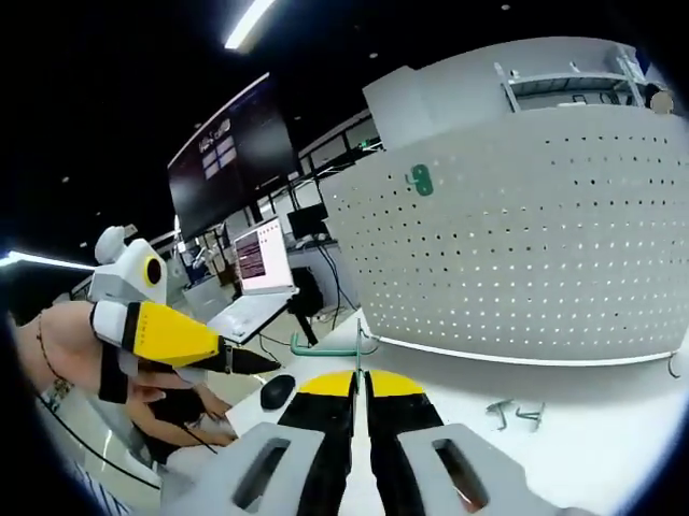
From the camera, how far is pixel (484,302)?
That's 30.4 cm.
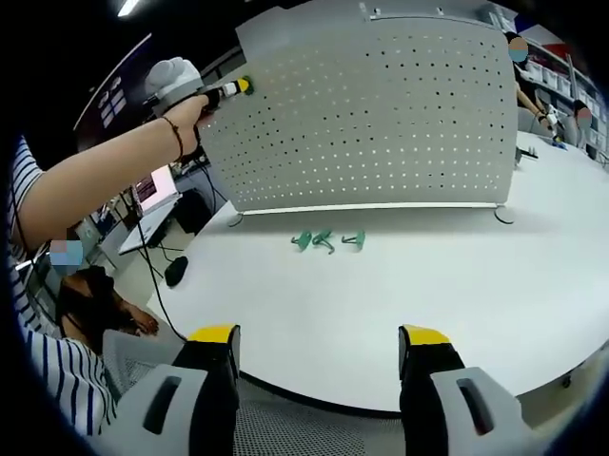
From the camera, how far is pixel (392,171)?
That's 35.3 cm.
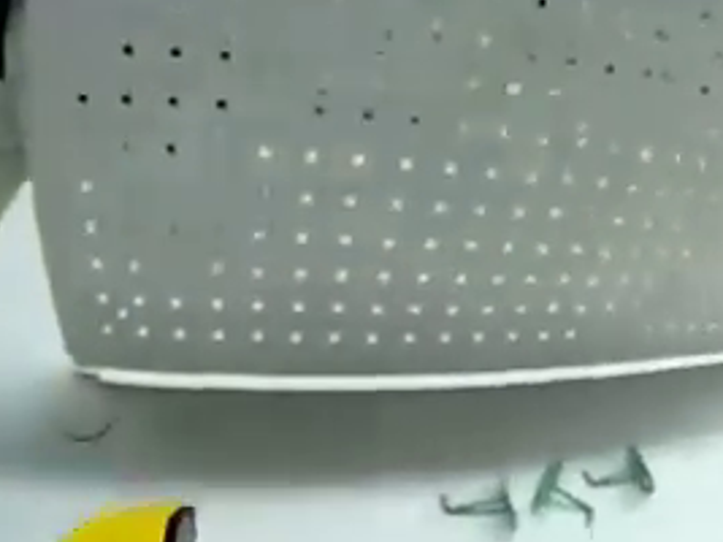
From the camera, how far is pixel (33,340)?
That's 40.4 cm.
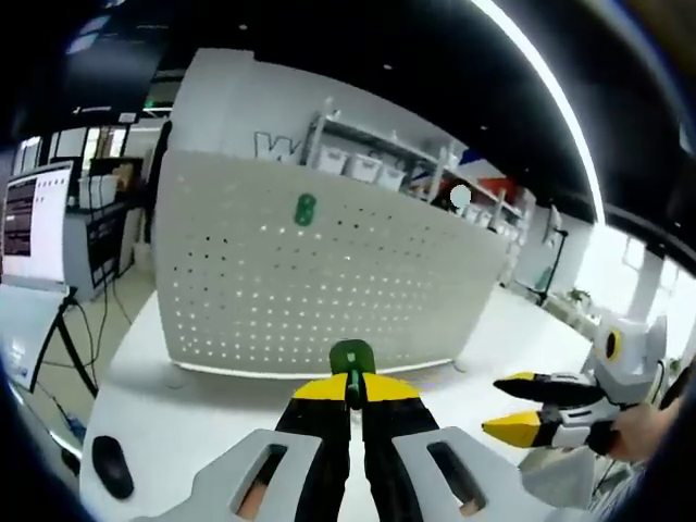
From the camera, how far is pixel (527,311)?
That's 124.2 cm.
